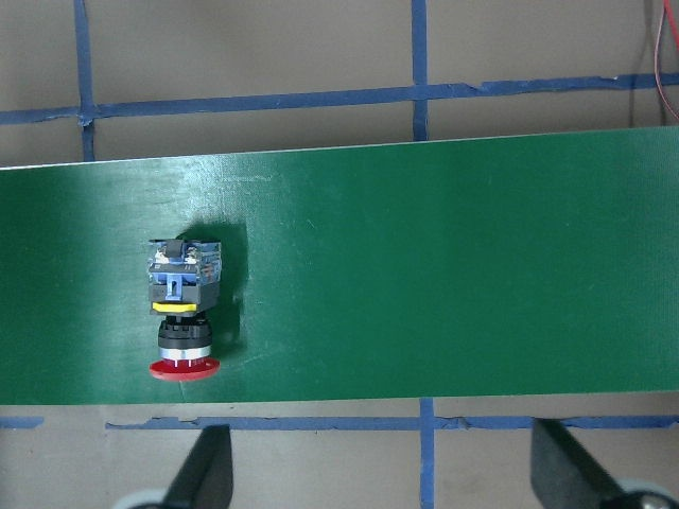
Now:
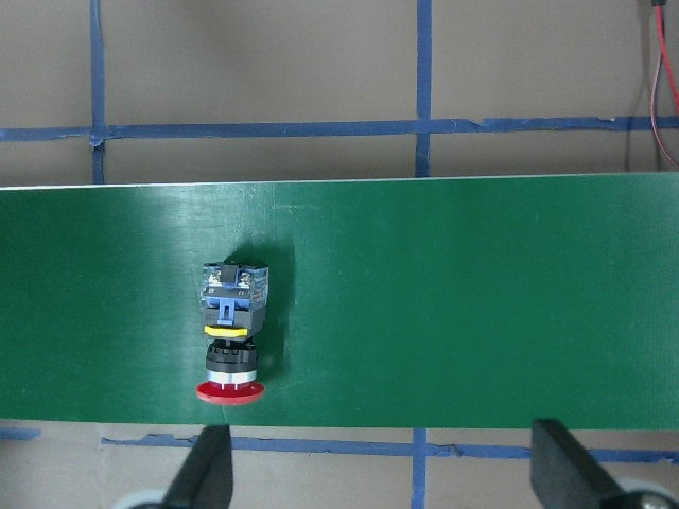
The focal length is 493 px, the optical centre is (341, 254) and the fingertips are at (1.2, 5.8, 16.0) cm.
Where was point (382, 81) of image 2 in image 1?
[376, 47]
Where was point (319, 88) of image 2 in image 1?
[311, 57]
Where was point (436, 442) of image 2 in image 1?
[444, 415]
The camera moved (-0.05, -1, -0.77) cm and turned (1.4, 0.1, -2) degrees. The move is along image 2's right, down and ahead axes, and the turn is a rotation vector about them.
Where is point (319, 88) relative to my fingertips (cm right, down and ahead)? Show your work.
In image 1: (311, 57)
Lens distortion: small
With the camera's turn undone = (311, 57) rotated by (-1.4, -0.1, 2) degrees = (317, 70)
Parallax in y = 70 - 88 = -18 px
Pixels from centre = 70 - 254 = -184 px
Depth = (focal length * move down - pixels from centre * move ahead) / parallax = (493 * (-1) - (-184) * (-0.77)) / (-18) = (-493 - 141.68) / (-18) = -634.68 / (-18) = 35.3 cm
Right of the camera = (x - centre x) * depth / focal length = (319 - 341) * 35.3 / 493 = -1.6 cm
Down from the camera = (y - centre y) * depth / focal length = (88 - 254) * 35.3 / 493 = -11.9 cm
From the fingertips = (right, down, depth) - fingertips = (-1.6, -11.9, 35.3) - (1.2, 5.8, 16.0) = (-2.8, -17.7, 19.3) cm
Between the fingers? no
